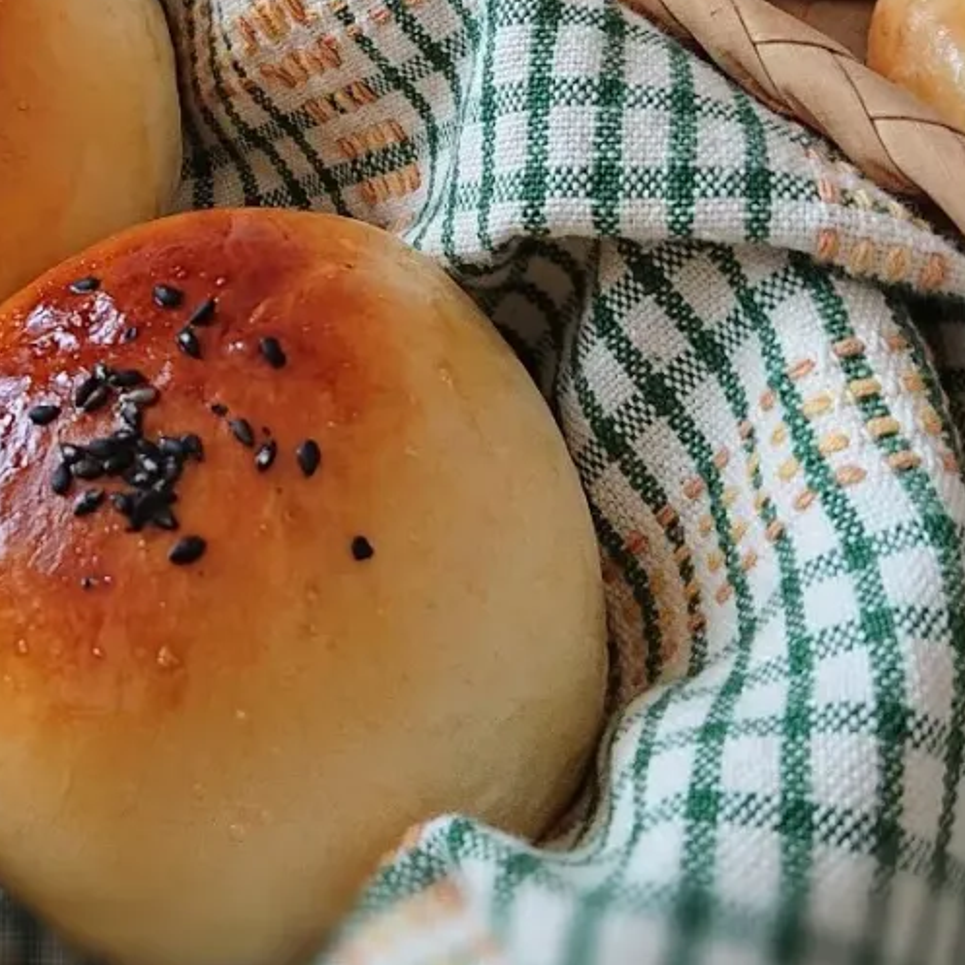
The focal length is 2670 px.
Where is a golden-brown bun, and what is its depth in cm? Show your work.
Location: (243, 612)
Edges: (4, 880), (459, 292)
Size in pixels = √((459 - 4)² + (880 - 292)²) = 743 px
True size ≈ 8.0 cm
Distance = focal length × true size / size in pixels = 2670 × 8.0 / 743 = 28.7 cm
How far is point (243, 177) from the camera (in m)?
0.349
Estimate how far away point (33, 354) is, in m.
0.300
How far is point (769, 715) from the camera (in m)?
0.266
